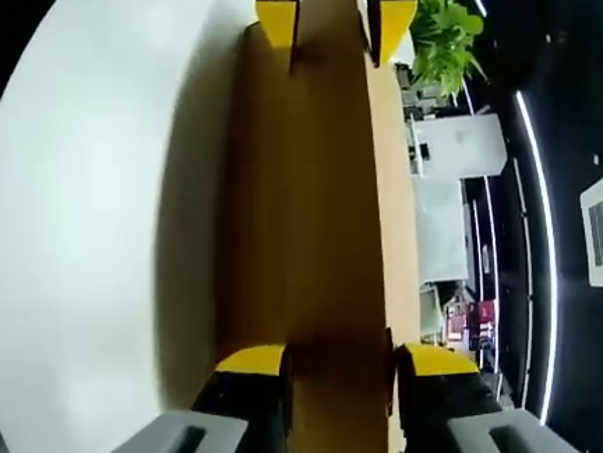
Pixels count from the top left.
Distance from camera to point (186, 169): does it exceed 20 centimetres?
No
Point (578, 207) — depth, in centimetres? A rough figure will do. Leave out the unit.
218
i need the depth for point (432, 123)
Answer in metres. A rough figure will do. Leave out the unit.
4.96
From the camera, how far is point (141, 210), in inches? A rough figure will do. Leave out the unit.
5
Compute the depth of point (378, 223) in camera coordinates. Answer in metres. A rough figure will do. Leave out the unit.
0.11
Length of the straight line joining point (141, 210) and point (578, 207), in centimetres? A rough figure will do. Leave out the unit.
375
